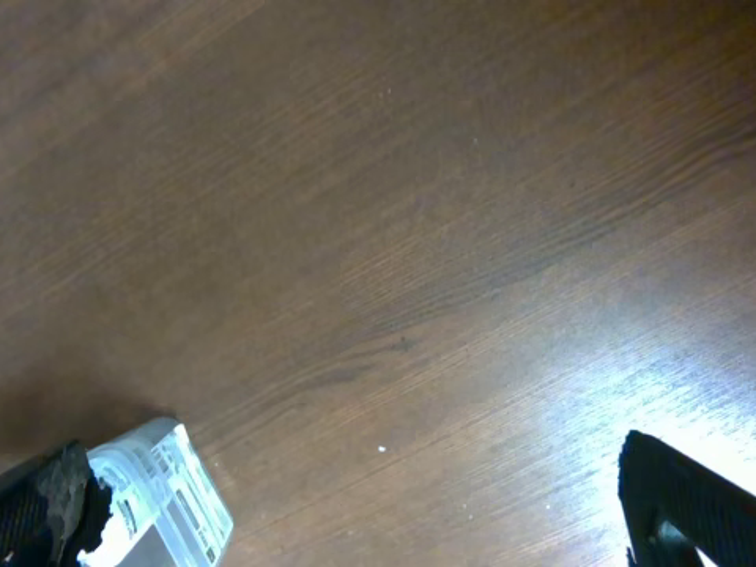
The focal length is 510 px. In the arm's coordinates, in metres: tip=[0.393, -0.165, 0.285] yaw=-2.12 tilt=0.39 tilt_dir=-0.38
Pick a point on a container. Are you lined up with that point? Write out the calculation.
Container: pixel (170, 525)
Spot straight below the gripper: (364, 309)
Gap right in the picture ≈ -0.118 m
Gap up in the picture ≈ -0.129 m
Picture right, in the arm's axes = (cos(yaw), sin(yaw)) = (cos(-2.12), sin(-2.12)) = (-0.522, -0.853)
Picture up, in the arm's axes = (-sin(yaw), cos(yaw)) = (0.853, -0.522)
Move = gap right × picture right + gap up × picture up = -0.118 × (-0.522, -0.853) + (-0.129) × (0.853, -0.522) = (-0.048, 0.168) m
Goal = tip + move = (0.393, -0.165) + (-0.048, 0.168) = (0.345, 0.003) m
Distance to move = √((-0.048)² + 0.168²) = 0.175 m
Lined up (within 0.02 m)? 0.175 ≥ 0.02, so no
